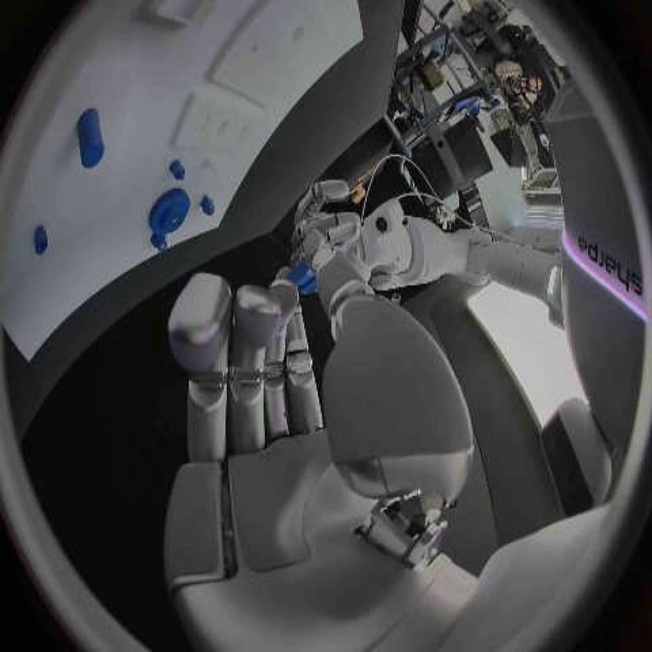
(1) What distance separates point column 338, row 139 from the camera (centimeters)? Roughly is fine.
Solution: about 42 cm
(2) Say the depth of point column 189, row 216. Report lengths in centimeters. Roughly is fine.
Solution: about 23 cm
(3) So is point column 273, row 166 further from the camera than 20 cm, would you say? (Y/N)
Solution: Y
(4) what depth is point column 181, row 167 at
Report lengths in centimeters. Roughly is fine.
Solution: about 14 cm
